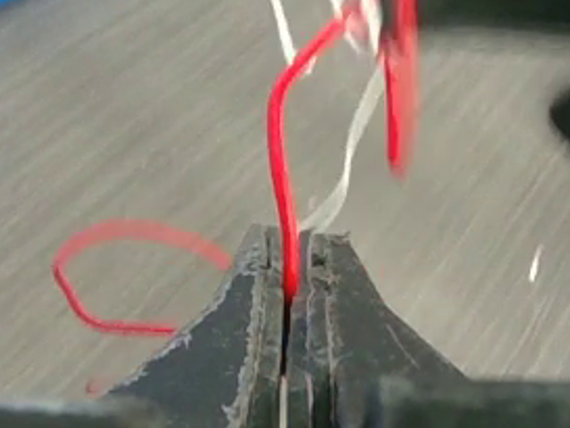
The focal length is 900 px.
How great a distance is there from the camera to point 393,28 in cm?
26.8

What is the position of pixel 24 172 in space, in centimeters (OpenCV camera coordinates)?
(-14.8, -2.5, 51.8)

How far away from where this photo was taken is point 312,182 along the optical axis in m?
0.59

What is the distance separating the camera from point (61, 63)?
561 millimetres

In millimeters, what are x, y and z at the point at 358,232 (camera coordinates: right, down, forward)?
(47, 11, 579)

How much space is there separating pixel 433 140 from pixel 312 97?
94 mm

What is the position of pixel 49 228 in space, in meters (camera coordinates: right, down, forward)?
(-0.130, 0.007, 0.508)

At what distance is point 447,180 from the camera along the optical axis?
2.062 feet

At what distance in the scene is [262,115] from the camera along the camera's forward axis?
23.53 inches

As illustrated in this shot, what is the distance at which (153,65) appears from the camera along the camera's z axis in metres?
0.59

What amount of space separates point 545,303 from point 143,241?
273 mm

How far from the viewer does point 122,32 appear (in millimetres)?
589

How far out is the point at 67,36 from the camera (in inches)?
22.55

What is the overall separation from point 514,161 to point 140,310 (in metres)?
0.31

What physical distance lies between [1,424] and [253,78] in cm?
58.6

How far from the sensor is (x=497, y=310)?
1.935ft
